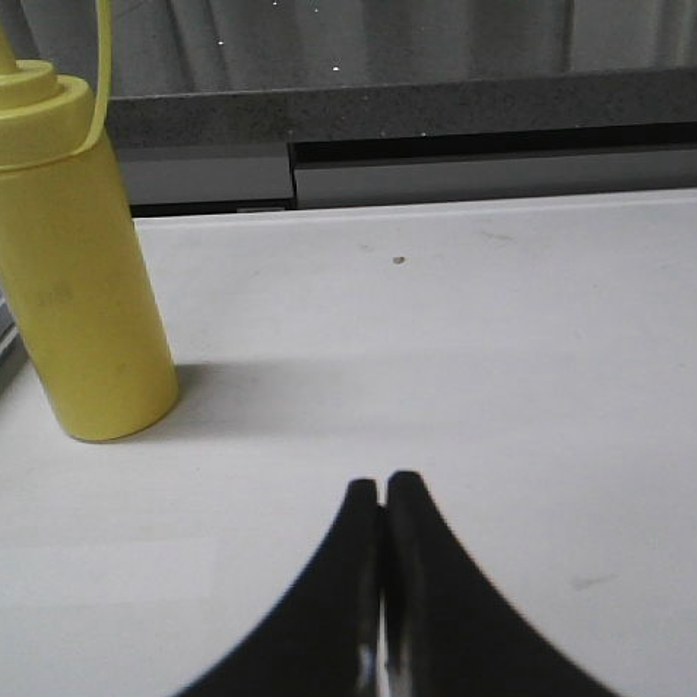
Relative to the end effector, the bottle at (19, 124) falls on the left.
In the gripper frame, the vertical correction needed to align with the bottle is 1.9 inches up.
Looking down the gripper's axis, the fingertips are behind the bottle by 7.0 inches.
